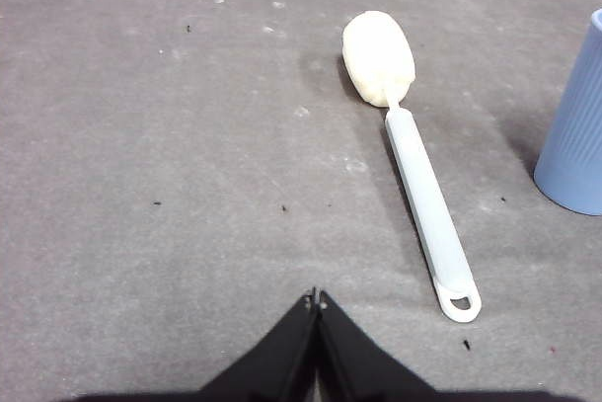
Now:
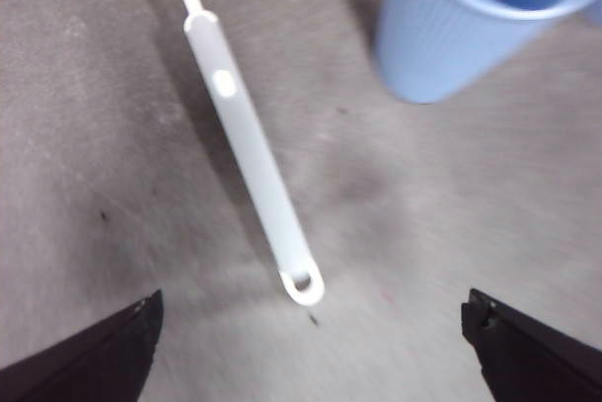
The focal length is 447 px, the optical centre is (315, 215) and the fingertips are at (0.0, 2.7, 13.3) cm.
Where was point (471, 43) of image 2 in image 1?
out of view
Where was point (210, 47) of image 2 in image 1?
[403, 128]
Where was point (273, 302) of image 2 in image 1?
[424, 313]
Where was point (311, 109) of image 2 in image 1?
[474, 191]
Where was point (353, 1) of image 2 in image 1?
[515, 144]
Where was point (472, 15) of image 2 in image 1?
out of view
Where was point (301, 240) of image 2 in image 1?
[462, 265]
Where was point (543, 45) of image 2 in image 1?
out of view
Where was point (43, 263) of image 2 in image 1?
[224, 222]
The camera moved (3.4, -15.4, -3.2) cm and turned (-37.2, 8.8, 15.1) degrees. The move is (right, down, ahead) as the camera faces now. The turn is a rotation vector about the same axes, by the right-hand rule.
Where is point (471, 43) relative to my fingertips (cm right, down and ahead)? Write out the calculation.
In image 1: out of view, so can't triangulate
Depth by eye ≈ 18.1 cm
Right of the camera = (x − centre x) × depth ÷ focal length = (471 − 315) × 18.1 ÷ 447 = 6.3 cm
Down from the camera = (y − centre y) × depth ÷ focal length = (43 − 215) × 18.1 ÷ 447 = -7.0 cm
From the fingertips = (right, down, depth) − fingertips = (6.3, -7.0, 18.1) − (0.0, 2.7, 13.3) = (6.3, -9.7, 4.8) cm
Between the fingers? no
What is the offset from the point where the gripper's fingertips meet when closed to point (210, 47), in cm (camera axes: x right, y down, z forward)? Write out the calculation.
In image 1: (403, 128)
Lens distortion: small
With the camera's turn undone = (403, 128) rotated by (37.2, -8.8, -15.1) degrees = (267, -300)
Shift in y = -300 − 47 = -347 px
Pixels from centre = -300 − 215 = -515 px
Depth = (focal length × move down − pixels from centre × move ahead) ÷ shift = (447 × (-15.4) − (-515) × (-3.2)) ÷ (-347) = (-6883.8 − 1648) ÷ (-347) = -8531.8 ÷ (-347) = 24.6 cm
Right of the camera = (x − centre x) × depth ÷ focal length = (210 − 315) × 24.6 ÷ 447 = -5.8 cm
Down from the camera = (y − centre y) × depth ÷ focal length = (47 − 215) × 24.6 ÷ 447 = -9.2 cm
From the fingertips = (right, down, depth) − fingertips = (-5.8, -9.2, 24.6) − (0.0, 2.7, 13.3) = (-5.8, -11.9, 11.3) cm
Between the fingers? no
